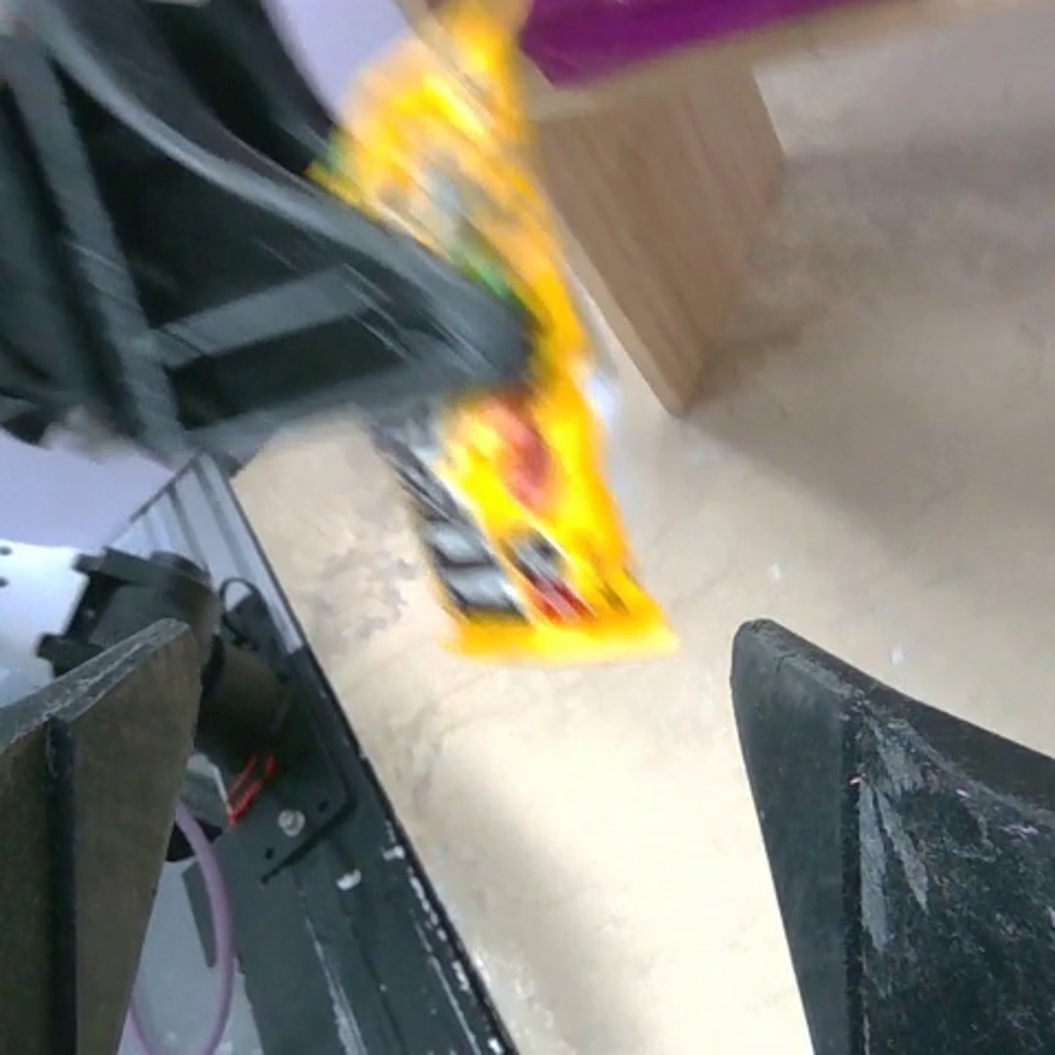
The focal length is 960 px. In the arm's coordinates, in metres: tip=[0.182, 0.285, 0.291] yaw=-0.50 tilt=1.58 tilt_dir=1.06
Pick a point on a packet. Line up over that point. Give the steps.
Packet: pixel (493, 451)
Where the gripper would land: (905, 1013)
Error right in the picture ≈ 0.002 m
Error up in the picture ≈ 0.046 m
Picture right, in the arm's axes = (cos(yaw), sin(yaw)) = (cos(-0.50), sin(-0.50)) = (0.878, -0.479)
Picture up, in the arm's axes = (-sin(yaw), cos(yaw)) = (0.479, 0.878)
Move = error right × picture right + error up × picture up = 0.002 × (0.878, -0.479) + 0.046 × (0.479, 0.878) = (0.024, 0.039) m
Target = tip + move = (0.182, 0.285) + (0.024, 0.039) = (0.206, 0.324) m
Length of the move = √(0.024² + 0.039²) = 0.046 m
Already lined up (within 0.02 m)? 0.046 ≥ 0.02, so no
